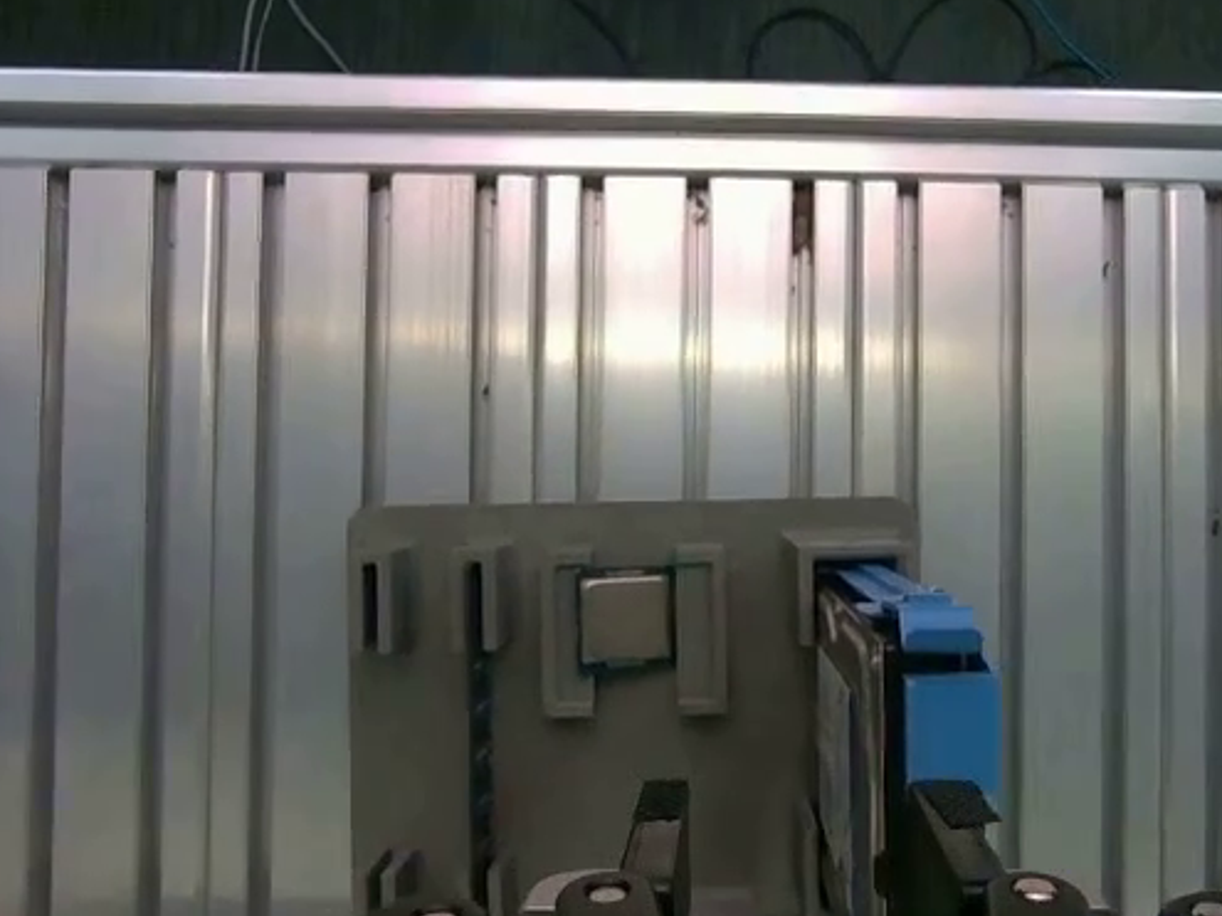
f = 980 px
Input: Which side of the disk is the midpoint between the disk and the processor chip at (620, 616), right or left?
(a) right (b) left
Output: b
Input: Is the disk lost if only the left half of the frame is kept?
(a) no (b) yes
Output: b
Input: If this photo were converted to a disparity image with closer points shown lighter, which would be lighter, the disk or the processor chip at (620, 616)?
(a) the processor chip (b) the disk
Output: b
